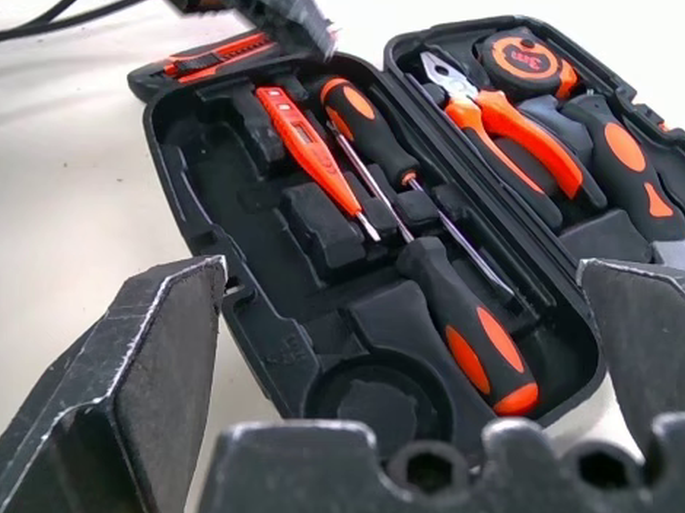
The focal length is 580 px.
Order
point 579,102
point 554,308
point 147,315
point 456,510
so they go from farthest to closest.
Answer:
point 579,102, point 554,308, point 147,315, point 456,510

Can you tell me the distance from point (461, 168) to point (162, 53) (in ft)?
0.696

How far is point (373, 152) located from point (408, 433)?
0.138 m

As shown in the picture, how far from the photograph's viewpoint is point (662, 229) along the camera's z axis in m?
0.258

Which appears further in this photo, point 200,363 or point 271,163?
point 271,163

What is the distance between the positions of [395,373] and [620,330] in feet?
0.444

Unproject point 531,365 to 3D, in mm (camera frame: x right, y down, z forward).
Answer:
(75, 43, 224)

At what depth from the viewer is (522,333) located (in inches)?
9.07

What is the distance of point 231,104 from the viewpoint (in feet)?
0.961

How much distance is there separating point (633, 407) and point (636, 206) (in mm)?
214

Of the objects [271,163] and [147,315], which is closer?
[147,315]

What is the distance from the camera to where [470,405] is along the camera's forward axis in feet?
0.665

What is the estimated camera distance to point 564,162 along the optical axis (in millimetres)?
279

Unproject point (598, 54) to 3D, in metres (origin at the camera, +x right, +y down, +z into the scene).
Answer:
(0.174, -0.138, 0.382)

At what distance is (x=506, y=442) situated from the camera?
5.3 centimetres

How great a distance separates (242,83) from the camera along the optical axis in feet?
0.983

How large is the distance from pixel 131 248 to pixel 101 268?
17mm

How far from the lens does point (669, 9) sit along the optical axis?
0.438m

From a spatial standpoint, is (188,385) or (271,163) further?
(271,163)

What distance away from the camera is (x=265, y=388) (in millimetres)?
199

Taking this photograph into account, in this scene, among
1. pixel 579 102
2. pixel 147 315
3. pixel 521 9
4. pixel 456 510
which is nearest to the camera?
pixel 456 510

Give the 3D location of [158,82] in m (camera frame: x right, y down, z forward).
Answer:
(-0.103, -0.097, 0.324)

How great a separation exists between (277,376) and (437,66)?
21.1cm
